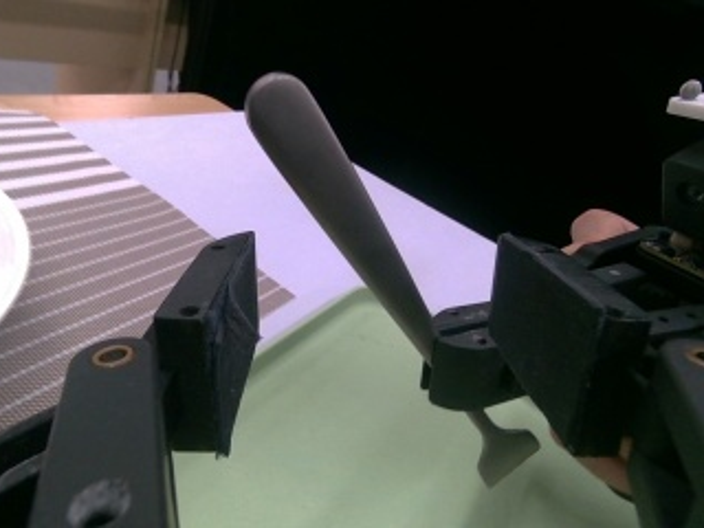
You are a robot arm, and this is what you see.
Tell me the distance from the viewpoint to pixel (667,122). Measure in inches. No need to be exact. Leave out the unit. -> 35
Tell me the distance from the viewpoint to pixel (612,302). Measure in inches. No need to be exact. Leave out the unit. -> 3
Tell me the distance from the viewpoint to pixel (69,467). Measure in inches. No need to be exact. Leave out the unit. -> 2
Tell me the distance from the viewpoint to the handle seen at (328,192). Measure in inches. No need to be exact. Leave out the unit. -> 4
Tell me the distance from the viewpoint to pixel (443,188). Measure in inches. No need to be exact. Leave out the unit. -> 45
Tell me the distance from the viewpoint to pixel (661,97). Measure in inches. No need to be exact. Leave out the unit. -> 35
